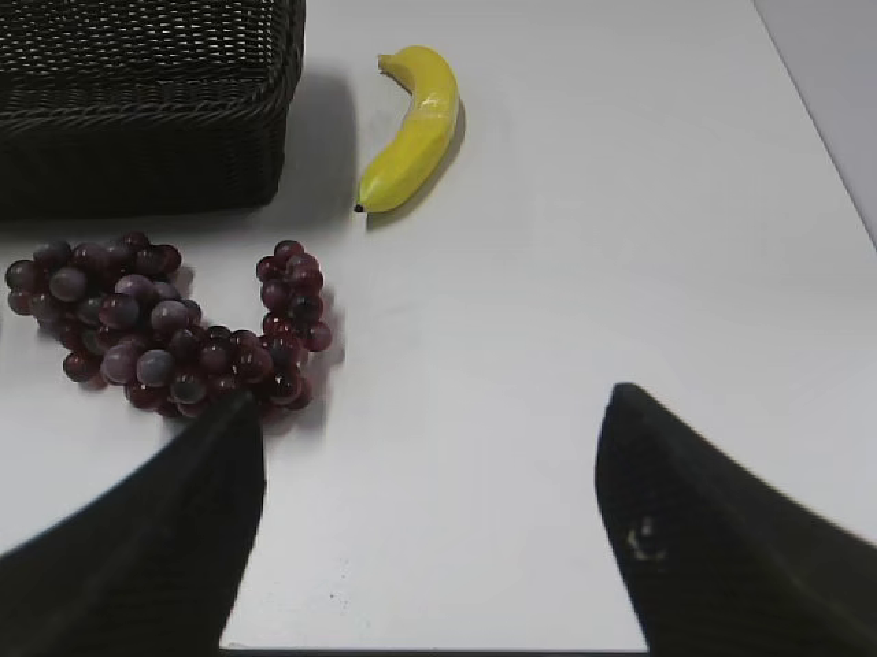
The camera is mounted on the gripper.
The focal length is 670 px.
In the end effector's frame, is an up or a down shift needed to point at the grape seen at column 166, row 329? Down.
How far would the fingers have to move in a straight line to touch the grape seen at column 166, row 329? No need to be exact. About 263 mm.
